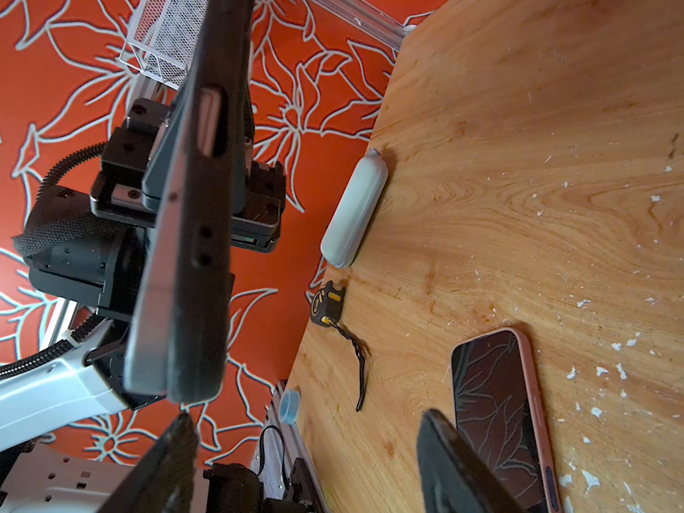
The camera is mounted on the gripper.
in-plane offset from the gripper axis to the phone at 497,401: right by 139 mm / down by 142 mm
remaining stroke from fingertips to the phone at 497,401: 124 mm
